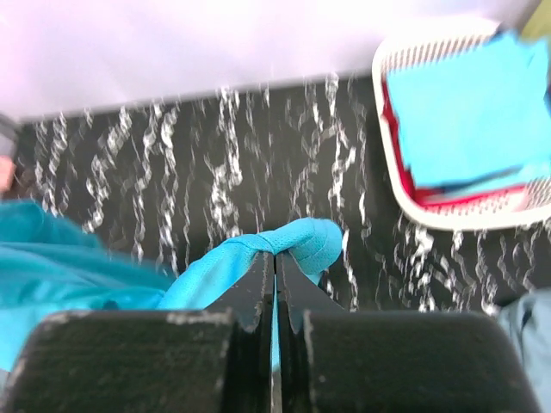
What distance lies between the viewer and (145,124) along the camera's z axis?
72.0cm

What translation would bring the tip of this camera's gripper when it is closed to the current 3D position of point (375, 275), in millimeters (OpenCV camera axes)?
(156, 85, 386)

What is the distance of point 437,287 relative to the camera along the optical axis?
1.689 ft

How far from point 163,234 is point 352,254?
343 millimetres

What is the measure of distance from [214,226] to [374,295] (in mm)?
298

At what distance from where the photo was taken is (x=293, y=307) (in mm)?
81

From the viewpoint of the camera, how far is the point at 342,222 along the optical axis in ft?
1.89

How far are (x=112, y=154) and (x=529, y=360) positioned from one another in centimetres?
79.3

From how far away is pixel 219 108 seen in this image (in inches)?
27.63

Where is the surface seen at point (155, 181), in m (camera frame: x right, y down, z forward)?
(-0.244, -0.056, 0.665)

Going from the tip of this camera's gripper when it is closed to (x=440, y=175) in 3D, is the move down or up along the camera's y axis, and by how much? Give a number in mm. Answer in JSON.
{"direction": "up", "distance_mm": 70}

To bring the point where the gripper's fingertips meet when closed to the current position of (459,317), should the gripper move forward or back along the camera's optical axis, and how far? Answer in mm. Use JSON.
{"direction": "back", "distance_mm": 115}

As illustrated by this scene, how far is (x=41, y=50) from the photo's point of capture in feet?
1.95

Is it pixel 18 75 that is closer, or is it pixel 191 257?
pixel 191 257

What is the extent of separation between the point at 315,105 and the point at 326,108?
0.02m

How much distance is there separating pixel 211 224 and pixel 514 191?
50.6 centimetres

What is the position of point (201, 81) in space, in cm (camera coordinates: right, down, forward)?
(-15.6, -26.2, 68.1)

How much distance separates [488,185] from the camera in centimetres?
50.4

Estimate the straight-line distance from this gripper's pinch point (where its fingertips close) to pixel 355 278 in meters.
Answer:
0.42

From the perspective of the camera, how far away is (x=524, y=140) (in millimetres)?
458

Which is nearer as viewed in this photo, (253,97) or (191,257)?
(191,257)

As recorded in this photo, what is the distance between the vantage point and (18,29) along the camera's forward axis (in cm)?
55.2

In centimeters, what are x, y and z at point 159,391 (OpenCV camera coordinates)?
(-1.1, 1.6, 3.0)

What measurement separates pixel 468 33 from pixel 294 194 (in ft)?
1.32

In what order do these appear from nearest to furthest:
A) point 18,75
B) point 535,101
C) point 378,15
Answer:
point 535,101 < point 378,15 < point 18,75

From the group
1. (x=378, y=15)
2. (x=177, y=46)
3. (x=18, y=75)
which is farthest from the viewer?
(x=18, y=75)
